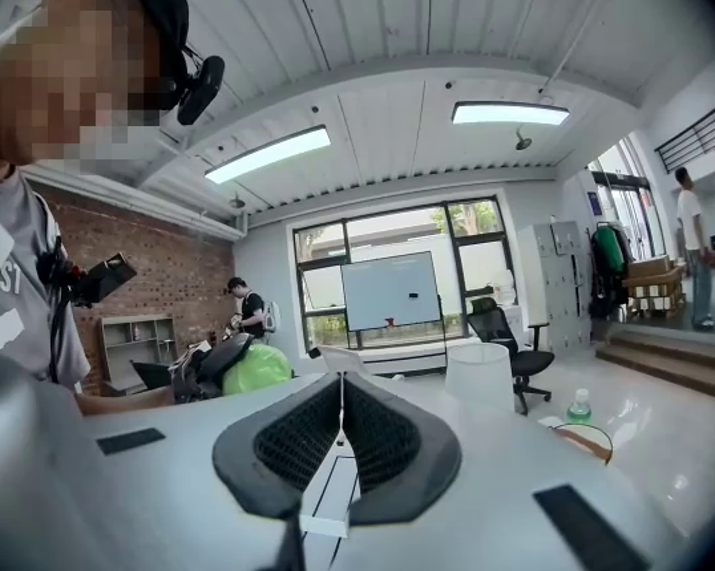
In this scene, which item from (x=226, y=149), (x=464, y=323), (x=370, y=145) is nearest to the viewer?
(x=226, y=149)

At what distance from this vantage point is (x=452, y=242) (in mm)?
3055

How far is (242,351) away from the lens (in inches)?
8.66

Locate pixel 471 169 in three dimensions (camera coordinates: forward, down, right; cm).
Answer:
(262.7, -174.9, 177.2)

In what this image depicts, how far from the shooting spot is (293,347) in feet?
10.308

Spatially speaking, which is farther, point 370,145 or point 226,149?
point 370,145

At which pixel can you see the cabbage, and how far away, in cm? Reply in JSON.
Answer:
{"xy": [257, 368], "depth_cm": 21.8}

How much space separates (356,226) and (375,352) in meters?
2.054

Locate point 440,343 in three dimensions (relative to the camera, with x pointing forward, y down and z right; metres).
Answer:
(2.963, 0.887, 1.278)

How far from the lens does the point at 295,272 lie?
10.896 ft

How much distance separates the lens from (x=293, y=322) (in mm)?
3168

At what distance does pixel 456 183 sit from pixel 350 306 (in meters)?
2.395

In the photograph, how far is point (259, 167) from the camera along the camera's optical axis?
1.988 meters

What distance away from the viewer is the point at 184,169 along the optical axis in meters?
1.564

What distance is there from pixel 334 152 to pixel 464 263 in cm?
250.6

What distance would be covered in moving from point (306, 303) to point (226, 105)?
2.938m

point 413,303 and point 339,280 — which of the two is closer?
point 413,303

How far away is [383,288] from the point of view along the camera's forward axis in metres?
2.573
